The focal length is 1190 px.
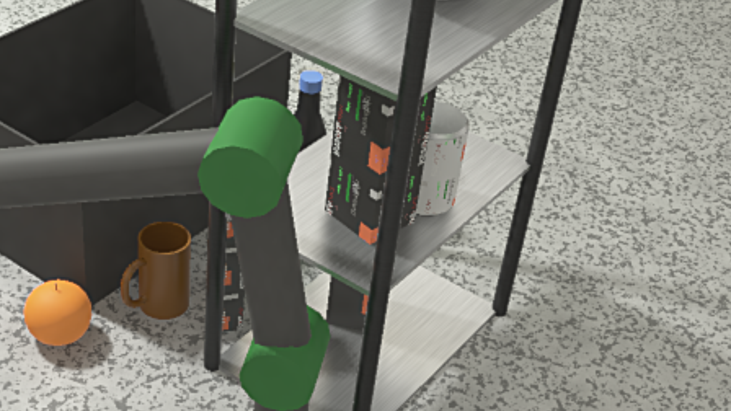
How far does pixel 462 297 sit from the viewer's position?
1598 millimetres

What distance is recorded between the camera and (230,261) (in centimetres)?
143.6

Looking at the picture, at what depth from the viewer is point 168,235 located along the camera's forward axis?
150.7cm

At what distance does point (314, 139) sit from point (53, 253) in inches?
14.80

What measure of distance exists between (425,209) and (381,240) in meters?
0.171

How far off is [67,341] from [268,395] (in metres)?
0.333

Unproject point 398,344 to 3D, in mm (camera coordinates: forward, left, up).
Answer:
(1512, -42, -177)

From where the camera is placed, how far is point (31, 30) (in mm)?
1638

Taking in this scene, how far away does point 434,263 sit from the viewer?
166.0 centimetres

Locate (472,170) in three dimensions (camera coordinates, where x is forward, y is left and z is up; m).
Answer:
(1.419, -0.126, 0.041)

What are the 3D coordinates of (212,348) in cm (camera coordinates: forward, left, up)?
(142.4, 18.3, -17.1)

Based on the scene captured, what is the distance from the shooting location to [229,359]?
1458mm

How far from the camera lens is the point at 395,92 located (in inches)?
42.80

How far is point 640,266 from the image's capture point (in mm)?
1704

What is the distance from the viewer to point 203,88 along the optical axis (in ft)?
5.887
